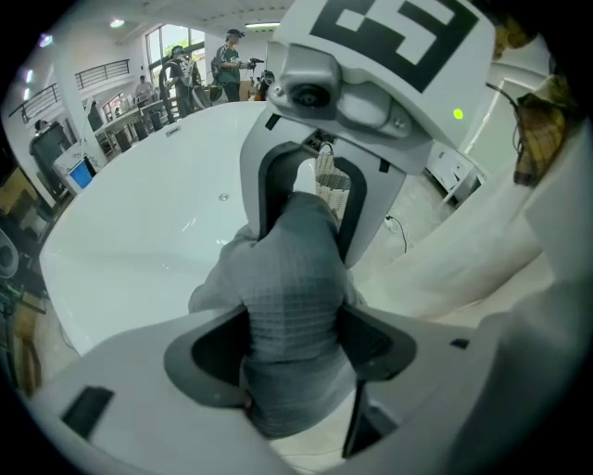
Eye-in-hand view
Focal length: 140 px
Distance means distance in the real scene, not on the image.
Point [386, 260] and point [258, 166] are 100.8 centimetres apart.
Point [289, 120] appears at a camera distance of 9.0 centimetres.
Seen from the camera, of point [261, 222] and point [230, 226] the further one is point [230, 226].
Judging by eye, point [218, 208] is 72.8 centimetres from the camera.
The camera sees point [386, 260] at a depth of 84.5 centimetres.
The range from the camera to point [258, 166] is 10.5 centimetres.
The scene depth at point [329, 180] is 79.4 centimetres.
